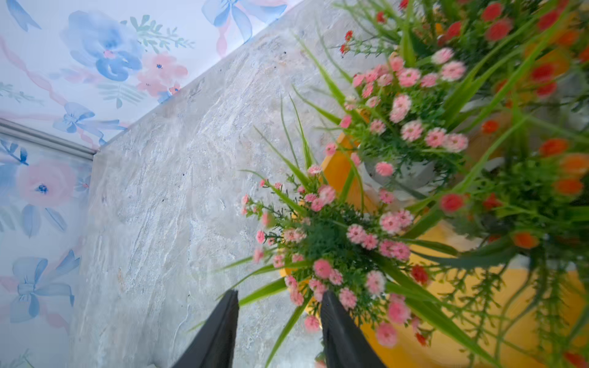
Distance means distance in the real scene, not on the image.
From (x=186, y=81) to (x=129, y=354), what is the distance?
58.9 cm

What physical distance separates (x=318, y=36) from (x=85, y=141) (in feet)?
2.418

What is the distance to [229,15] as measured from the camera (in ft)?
1.383

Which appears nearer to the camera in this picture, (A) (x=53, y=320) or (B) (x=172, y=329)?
(B) (x=172, y=329)

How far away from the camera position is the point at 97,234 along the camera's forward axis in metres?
0.619

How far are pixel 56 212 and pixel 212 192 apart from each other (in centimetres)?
54.0

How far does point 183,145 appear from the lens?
1.752 ft

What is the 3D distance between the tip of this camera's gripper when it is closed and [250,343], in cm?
30.6

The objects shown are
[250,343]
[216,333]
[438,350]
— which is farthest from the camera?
[250,343]

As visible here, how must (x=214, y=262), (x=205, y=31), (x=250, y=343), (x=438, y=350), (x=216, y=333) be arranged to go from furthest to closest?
(x=205, y=31), (x=214, y=262), (x=250, y=343), (x=438, y=350), (x=216, y=333)

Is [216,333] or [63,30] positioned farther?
[63,30]

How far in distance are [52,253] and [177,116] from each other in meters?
0.489

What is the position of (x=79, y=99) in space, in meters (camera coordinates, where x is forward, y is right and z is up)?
(0.525, -0.520, 0.202)

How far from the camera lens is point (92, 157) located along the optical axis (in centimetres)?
71.2

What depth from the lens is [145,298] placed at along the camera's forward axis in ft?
1.492

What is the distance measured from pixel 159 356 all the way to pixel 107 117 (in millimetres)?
579

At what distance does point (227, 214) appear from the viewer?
41.0 centimetres

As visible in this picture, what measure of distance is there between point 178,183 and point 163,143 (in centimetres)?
15.3

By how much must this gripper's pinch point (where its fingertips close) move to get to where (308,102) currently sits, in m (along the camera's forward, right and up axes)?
(0.293, 0.046, 0.193)

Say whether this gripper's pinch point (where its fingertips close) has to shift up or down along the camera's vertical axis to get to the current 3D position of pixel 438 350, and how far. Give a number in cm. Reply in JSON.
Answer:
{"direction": "down", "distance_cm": 12.3}

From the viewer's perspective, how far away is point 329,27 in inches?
16.45

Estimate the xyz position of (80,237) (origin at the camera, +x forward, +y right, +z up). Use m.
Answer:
(0.633, -0.622, -0.153)

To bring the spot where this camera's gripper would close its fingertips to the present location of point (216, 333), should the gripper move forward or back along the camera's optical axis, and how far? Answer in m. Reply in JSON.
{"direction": "back", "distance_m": 0.028}

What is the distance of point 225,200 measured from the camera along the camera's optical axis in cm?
42.1

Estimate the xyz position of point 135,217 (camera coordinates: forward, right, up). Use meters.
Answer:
(0.550, -0.395, -0.082)

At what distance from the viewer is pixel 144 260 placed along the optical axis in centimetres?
48.8

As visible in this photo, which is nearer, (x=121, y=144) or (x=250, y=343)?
(x=250, y=343)
